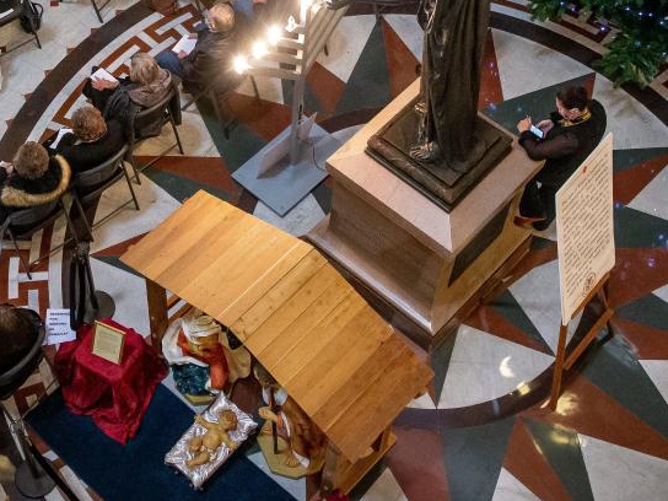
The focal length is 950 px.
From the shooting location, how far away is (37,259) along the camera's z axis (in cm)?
775

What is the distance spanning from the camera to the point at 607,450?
6.82 metres

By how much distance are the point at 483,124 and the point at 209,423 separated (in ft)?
9.25

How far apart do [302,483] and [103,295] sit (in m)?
2.20

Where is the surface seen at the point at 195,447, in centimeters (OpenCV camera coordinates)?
(-95, 135, 660)

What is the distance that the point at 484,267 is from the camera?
287 inches

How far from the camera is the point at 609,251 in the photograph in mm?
6225

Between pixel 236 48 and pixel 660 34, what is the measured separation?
362cm

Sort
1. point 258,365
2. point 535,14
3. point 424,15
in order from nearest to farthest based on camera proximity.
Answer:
point 424,15 → point 258,365 → point 535,14

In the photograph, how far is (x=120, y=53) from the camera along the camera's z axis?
8915 millimetres

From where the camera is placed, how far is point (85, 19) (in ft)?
30.1

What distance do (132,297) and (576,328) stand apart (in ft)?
11.4

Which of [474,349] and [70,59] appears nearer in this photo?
[474,349]

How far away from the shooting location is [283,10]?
26.4 ft

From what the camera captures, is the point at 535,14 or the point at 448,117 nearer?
the point at 448,117

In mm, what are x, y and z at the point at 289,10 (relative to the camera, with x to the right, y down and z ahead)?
(-377, -2016, 7887)

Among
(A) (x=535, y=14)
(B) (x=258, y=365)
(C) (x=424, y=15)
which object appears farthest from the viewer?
(A) (x=535, y=14)

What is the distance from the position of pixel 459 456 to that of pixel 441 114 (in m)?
2.48

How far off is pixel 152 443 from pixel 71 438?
574 millimetres

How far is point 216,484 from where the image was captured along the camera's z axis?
21.6 feet

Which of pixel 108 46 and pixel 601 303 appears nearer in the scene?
pixel 601 303

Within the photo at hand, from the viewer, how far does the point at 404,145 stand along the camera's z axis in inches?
255

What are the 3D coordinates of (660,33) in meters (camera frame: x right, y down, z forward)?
(2.79, -1.85, 8.04)
